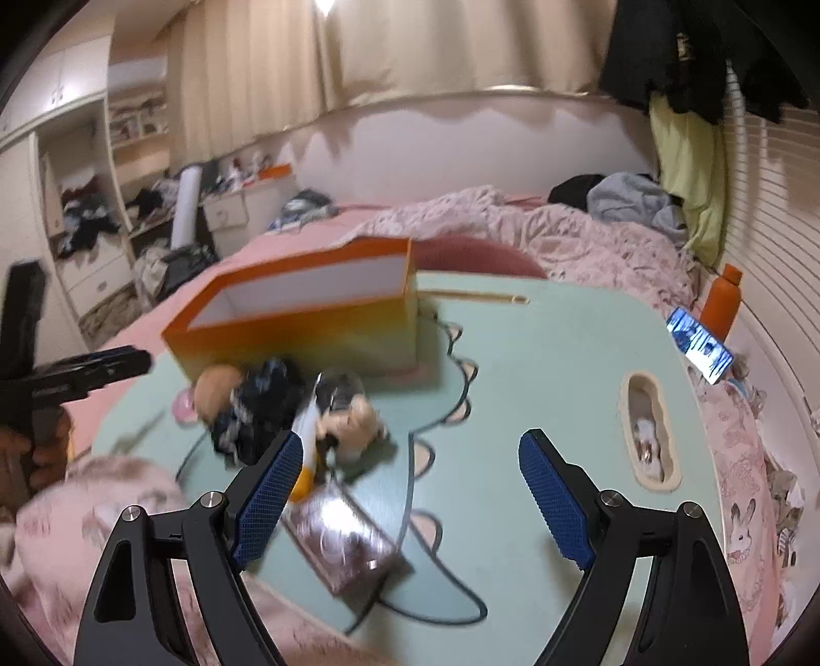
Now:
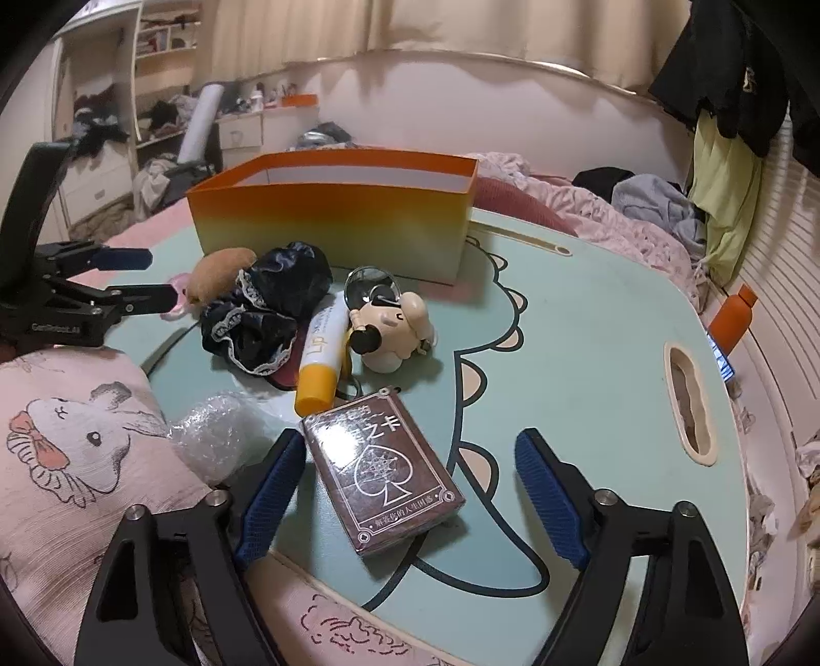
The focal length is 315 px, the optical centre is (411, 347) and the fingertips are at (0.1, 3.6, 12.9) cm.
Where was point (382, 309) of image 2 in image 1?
[337, 416]
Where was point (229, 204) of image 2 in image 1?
[198, 340]
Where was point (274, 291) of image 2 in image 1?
[259, 408]
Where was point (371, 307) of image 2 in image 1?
[329, 415]
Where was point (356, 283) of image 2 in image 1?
[322, 388]
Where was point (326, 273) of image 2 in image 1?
[298, 383]
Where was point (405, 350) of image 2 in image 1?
[361, 444]
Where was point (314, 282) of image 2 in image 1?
[289, 393]
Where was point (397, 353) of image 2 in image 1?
[356, 447]
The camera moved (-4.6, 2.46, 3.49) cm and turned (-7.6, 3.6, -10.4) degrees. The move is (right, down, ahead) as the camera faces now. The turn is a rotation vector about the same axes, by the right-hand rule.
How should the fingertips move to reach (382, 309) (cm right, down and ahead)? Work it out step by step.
Match in image 1: (337, 416)
Lens distortion: small
Without the rotation = (337, 416) rotated by (7.6, -3.6, 10.4) degrees = (310, 358)
Disparity in x = 310 - 382 = -72 px
Pixels from centre = 310 - 411 = -101 px
Depth = (focal length * move right - pixels from centre * move ahead) / disparity = (315 * (-4.6) - (-101) * 3.49) / (-72) = (-1449 - (-352.49)) / (-72) = -1096.51 / (-72) = 15.2 cm
Right of the camera = (x - centre x) * depth / focal length = (382 - 411) * 15.2 / 315 = -1.4 cm
Down from the camera = (y - centre y) * depth / focal length = (309 - 347) * 15.2 / 315 = -1.8 cm
Offset = (right, down, depth) - fingertips = (-1.4, -1.8, 15.2) - (0.1, 3.6, 12.9) = (-1.5, -5.4, 2.3) cm
Between the fingers? no
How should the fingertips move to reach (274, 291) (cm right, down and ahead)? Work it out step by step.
Match in image 1: (259, 408)
Lens distortion: too large to triangulate
Depth by eye ~ 15.1 cm
Right of the camera ~ -7.1 cm
Down from the camera ~ -2.9 cm
Offset = (right, down, depth) - fingertips = (-7.1, -2.9, 15.1) - (0.1, 3.6, 12.9) = (-7.2, -6.5, 2.2) cm
Between the fingers? no
